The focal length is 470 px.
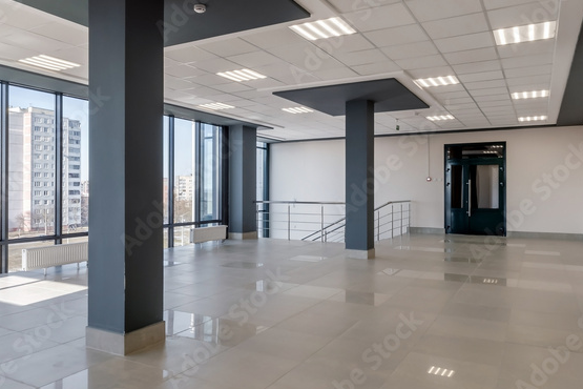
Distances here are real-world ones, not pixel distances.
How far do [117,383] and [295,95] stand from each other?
22.5 feet

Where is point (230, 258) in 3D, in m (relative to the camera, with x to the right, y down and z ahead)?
(-1.28, 1.32, 9.88)

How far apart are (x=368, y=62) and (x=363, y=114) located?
9.18ft

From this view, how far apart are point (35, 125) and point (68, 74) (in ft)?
5.11

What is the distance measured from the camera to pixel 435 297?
6.26 metres

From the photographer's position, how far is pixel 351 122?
9965 mm

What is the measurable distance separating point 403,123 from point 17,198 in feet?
31.9

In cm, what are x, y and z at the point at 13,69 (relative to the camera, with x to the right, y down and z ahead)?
(-430, -192, 720)

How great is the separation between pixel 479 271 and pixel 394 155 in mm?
8242

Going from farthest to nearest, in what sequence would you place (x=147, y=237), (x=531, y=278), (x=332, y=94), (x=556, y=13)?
1. (x=332, y=94)
2. (x=531, y=278)
3. (x=556, y=13)
4. (x=147, y=237)

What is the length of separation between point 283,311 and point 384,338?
1.37 metres

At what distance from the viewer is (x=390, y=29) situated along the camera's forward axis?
221 inches

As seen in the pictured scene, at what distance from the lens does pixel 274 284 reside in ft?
23.2

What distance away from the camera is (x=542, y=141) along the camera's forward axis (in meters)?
14.0

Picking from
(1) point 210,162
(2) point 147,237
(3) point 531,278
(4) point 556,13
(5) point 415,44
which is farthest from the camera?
(1) point 210,162

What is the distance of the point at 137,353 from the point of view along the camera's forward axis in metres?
4.08

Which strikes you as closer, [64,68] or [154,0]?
[154,0]

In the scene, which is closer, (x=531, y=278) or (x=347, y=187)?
(x=531, y=278)

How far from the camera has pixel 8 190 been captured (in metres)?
8.11

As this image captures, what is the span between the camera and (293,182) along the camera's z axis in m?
17.6

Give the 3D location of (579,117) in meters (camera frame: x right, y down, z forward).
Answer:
(7.11, -1.91, 11.94)

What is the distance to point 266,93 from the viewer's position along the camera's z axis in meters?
9.18

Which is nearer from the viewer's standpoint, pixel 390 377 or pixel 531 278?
pixel 390 377
